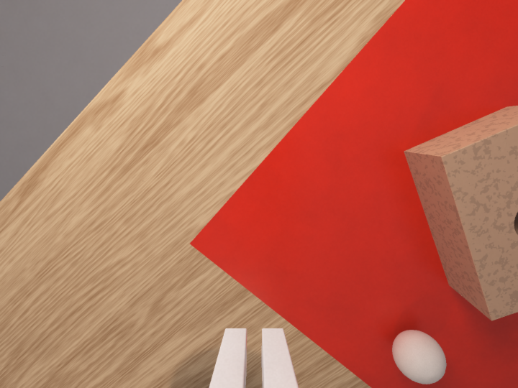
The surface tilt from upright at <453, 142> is 0 deg.
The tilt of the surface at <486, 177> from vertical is 90 deg.
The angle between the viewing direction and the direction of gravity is 13 deg.
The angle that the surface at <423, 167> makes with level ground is 90 deg.
